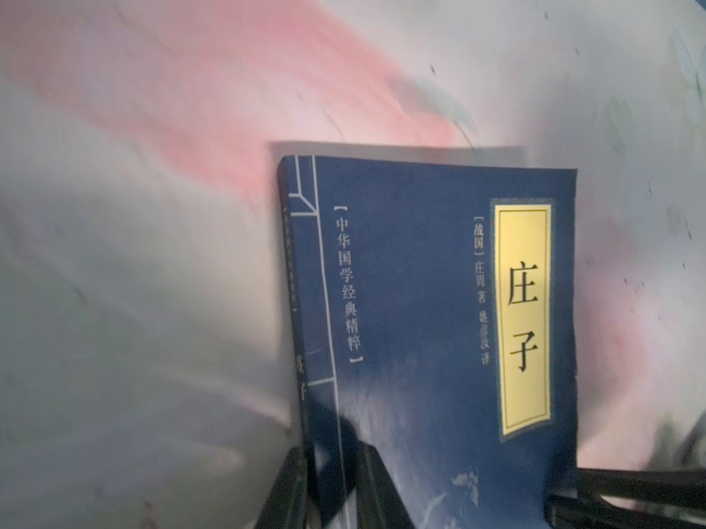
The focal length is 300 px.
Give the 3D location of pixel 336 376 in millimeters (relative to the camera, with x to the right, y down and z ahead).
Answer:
(-6, 34, 93)

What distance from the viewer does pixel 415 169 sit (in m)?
0.112

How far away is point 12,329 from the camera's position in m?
0.063

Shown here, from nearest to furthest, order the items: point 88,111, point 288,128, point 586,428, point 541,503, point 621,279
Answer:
point 88,111
point 288,128
point 541,503
point 586,428
point 621,279

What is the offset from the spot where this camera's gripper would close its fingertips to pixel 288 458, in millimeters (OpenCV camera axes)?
(-12, -3, -10)

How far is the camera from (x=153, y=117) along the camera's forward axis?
0.083 m

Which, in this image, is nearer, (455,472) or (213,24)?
(213,24)

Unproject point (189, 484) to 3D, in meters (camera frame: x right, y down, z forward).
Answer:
(-0.046, 0.058, 0.077)

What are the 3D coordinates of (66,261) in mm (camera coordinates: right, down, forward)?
(-72, -1, 69)

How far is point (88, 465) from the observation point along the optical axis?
0.067 m

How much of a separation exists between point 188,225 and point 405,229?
71mm

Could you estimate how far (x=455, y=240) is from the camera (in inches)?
4.73

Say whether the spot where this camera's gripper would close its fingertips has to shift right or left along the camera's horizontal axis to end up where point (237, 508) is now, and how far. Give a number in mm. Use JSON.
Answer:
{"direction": "left", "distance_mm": 28}

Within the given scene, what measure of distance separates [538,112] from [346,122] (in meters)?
0.127

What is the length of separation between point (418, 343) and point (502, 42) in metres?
0.157

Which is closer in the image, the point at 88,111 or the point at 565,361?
the point at 88,111

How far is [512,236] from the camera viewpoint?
13.6cm

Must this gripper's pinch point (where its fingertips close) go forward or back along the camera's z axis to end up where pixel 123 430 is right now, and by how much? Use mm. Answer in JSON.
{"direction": "back", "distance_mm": 21}

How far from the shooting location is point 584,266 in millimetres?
189

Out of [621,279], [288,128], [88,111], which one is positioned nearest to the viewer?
[88,111]

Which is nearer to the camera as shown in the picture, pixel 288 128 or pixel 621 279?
pixel 288 128

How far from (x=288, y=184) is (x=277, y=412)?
0.067m

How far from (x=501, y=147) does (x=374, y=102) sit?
7.6cm

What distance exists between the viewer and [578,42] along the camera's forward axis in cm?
20.7

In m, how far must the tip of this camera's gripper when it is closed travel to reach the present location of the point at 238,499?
0.031

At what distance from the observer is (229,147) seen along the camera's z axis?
9.2 cm

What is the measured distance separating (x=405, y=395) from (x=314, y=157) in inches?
3.24
